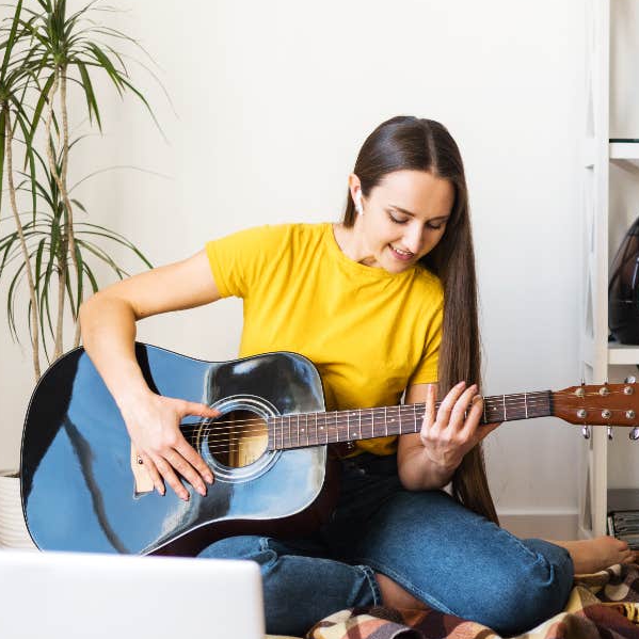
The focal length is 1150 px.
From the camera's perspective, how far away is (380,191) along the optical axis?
71.6 inches

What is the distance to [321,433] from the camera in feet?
5.74

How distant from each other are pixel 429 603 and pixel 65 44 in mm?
1241

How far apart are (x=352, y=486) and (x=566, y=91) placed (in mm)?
1030

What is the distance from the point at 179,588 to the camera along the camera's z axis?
1.21 metres

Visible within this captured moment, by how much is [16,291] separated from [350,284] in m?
0.91

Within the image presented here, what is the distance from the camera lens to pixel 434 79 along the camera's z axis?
2.45 m

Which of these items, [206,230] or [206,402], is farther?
[206,230]

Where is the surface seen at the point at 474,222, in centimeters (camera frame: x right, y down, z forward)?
(33, -21, 247)

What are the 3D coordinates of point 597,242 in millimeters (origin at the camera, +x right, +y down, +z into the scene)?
(548, -151, 2252)

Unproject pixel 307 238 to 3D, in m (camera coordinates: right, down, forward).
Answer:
(-0.02, -0.14, 1.99)

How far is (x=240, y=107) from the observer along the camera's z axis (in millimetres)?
2476

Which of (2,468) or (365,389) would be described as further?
(2,468)

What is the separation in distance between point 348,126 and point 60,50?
2.00ft

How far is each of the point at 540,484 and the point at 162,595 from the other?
146 centimetres

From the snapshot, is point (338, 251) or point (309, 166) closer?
point (338, 251)

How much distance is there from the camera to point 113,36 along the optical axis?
2469 mm

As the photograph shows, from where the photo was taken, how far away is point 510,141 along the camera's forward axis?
2.46 m

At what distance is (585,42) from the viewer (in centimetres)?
244

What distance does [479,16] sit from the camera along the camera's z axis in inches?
96.4

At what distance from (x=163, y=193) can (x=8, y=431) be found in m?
0.62
